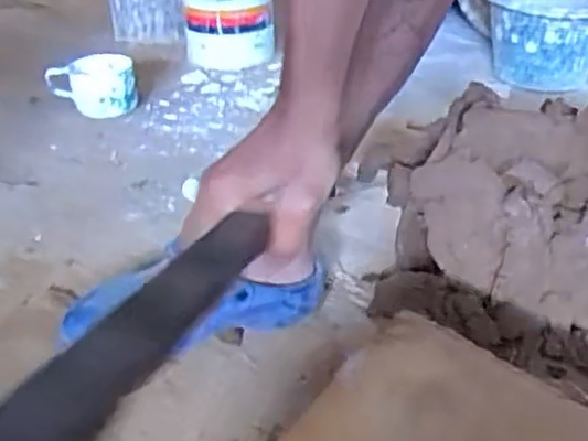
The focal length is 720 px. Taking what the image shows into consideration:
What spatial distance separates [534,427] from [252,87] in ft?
2.916

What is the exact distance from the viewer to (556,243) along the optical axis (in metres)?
0.642

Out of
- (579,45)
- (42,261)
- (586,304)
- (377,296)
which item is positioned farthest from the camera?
(579,45)

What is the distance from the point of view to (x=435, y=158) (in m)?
0.699

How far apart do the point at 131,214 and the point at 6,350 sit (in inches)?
10.20

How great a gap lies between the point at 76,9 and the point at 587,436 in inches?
58.05

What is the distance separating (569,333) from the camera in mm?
656

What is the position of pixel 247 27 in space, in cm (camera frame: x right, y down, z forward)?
(-8.2, -34.5, 128.9)

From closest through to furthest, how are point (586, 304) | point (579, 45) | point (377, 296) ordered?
point (586, 304), point (377, 296), point (579, 45)

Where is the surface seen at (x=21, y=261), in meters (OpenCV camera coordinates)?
(-0.311, 0.047, 0.834)

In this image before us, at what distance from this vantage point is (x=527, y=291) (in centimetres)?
66.0

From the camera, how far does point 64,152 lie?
40.64 inches

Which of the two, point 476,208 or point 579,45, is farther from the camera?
point 579,45

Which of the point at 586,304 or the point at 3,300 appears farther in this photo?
the point at 3,300

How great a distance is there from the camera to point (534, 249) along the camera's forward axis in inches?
25.58

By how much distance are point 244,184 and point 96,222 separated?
46.8cm

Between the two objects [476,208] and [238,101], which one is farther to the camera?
[238,101]

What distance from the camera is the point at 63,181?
3.181 feet

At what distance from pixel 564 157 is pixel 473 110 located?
0.307ft

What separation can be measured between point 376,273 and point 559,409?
0.341m

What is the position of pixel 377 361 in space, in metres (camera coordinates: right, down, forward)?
(0.059, 0.099, 0.508)

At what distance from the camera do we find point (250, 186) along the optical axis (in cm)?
48.0

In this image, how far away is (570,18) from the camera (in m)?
1.118
